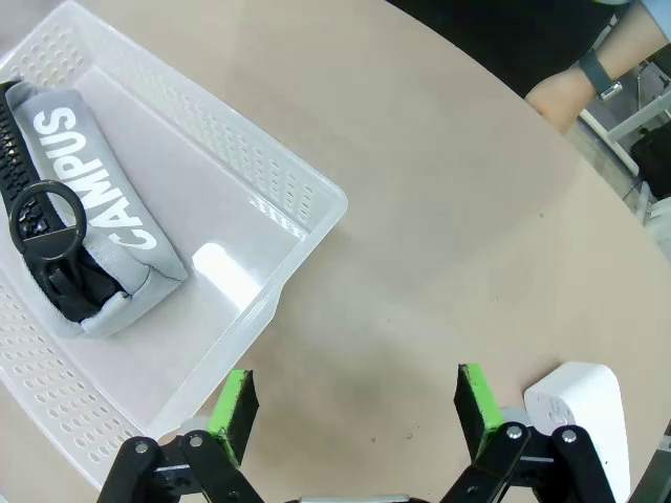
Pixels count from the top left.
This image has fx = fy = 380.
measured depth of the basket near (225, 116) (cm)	20
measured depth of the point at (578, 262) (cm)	29
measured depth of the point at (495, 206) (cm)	29
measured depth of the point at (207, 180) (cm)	26
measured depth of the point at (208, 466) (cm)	9
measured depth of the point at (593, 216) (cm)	30
